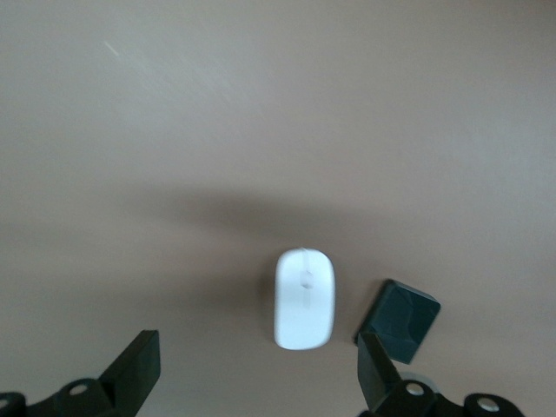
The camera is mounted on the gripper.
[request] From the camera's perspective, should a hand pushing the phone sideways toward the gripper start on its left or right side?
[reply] right
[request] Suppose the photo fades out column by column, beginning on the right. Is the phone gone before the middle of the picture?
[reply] yes
